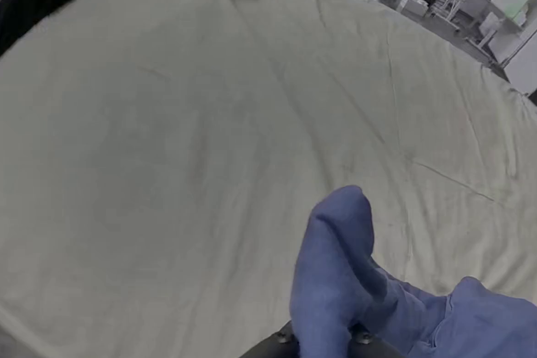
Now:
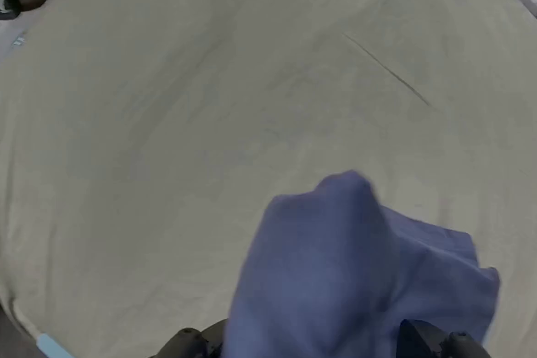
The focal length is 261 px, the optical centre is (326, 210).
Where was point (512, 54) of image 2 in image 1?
[321, 22]
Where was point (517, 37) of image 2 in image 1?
[339, 12]
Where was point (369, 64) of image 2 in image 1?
[140, 62]
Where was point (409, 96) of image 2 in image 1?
[166, 70]
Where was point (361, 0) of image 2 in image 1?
[155, 26]
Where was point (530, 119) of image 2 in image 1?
[331, 59]
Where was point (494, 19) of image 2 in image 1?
[308, 4]
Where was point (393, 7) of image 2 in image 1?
[181, 22]
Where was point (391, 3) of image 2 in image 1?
[181, 20]
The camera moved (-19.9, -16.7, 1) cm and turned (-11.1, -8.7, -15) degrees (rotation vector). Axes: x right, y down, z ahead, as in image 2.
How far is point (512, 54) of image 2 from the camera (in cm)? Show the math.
Match in image 1: (321, 22)
Lens distortion: too large to triangulate
Depth ≈ 37.3 cm
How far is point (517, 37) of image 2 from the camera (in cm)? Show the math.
Match in image 1: (339, 12)
Lens distortion: too large to triangulate
Depth ≈ 41.6 cm
